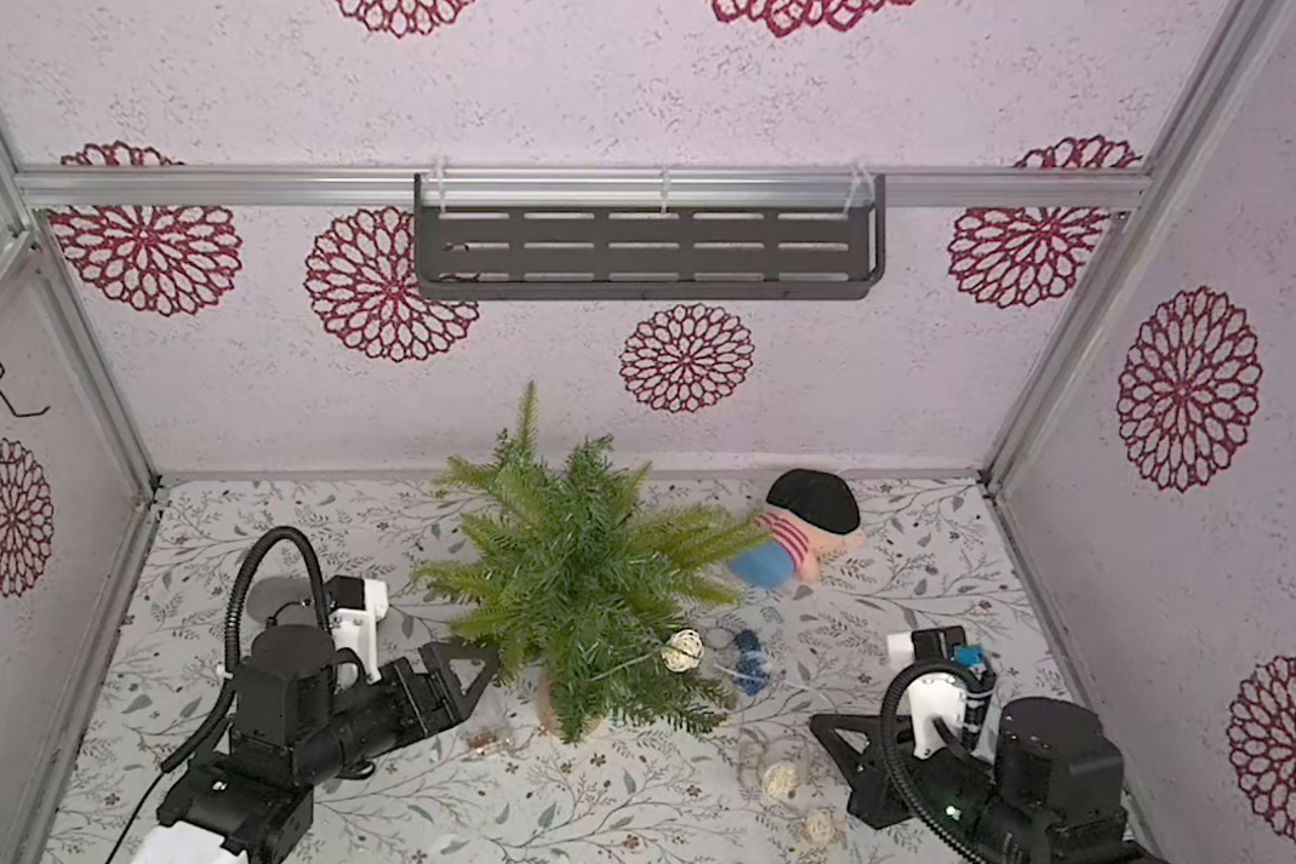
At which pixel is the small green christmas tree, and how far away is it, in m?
(578, 578), 0.769 m
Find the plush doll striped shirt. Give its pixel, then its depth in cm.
(809, 516), 109.1 cm
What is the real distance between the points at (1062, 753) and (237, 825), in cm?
50.6
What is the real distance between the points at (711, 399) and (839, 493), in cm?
21.4
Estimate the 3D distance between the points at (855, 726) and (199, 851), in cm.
47.6
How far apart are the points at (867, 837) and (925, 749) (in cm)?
32.0
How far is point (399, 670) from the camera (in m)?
0.69
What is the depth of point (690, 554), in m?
0.81
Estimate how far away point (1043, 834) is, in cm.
54.3
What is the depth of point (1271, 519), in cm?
83.2
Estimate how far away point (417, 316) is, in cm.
109.1
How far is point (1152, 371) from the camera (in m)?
0.99
